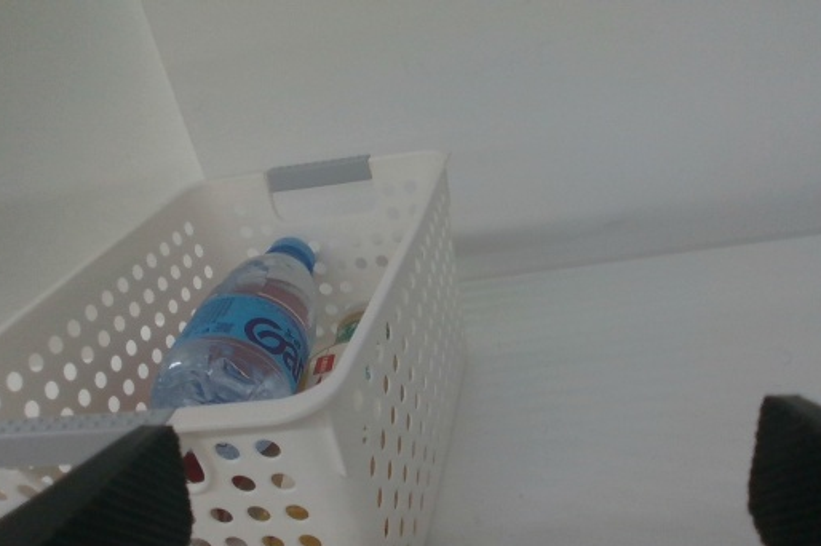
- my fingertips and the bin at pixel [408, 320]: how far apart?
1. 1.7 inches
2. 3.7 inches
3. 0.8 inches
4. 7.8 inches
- 4
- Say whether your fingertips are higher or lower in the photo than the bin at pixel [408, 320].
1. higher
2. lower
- 2
